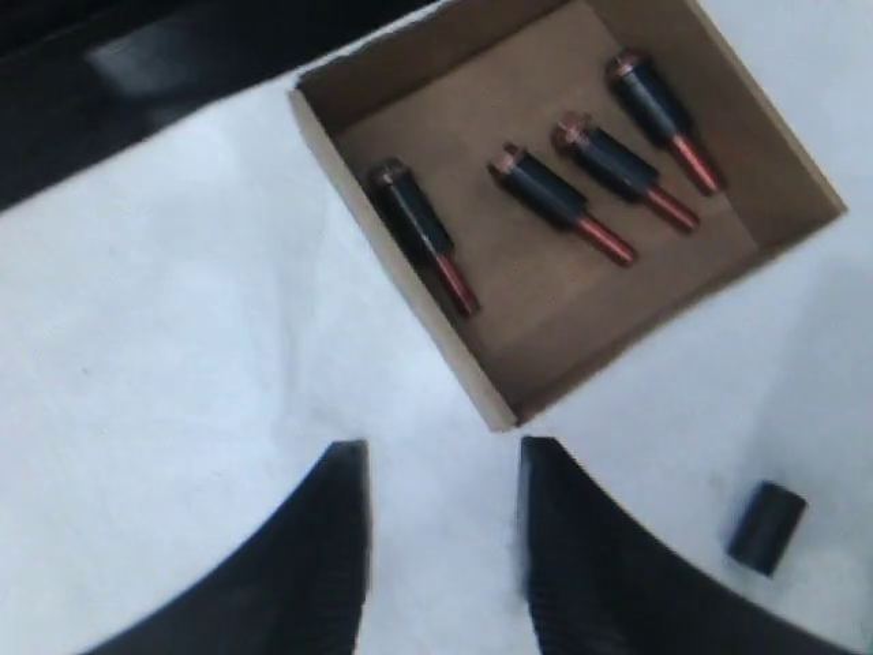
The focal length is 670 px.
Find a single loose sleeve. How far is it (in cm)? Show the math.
Location: (764, 524)
Opposite edges: (746, 567), (785, 489)
Apparent size = √((785 − 746)² + (567 − 489)²) = 87 px
Actual size ≈ 3.4 cm
Distance = focal length × actual size ÷ apparent size = 670 × 3.4 ÷ 87 = 26.2 cm
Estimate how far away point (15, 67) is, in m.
0.294
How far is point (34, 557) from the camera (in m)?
0.260
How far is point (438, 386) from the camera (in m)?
0.281
